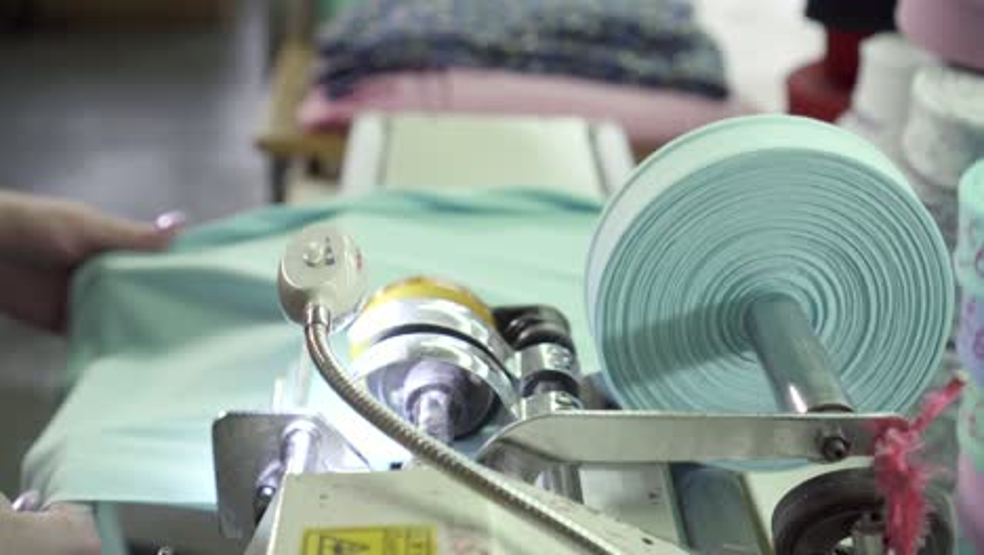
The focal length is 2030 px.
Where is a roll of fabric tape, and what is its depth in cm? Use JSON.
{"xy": [753, 251], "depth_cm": 105.2}
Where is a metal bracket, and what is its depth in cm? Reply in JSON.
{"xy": [680, 436], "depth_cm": 98.6}
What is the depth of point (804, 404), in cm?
98.5
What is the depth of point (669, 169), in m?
1.037
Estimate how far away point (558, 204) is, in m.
1.497
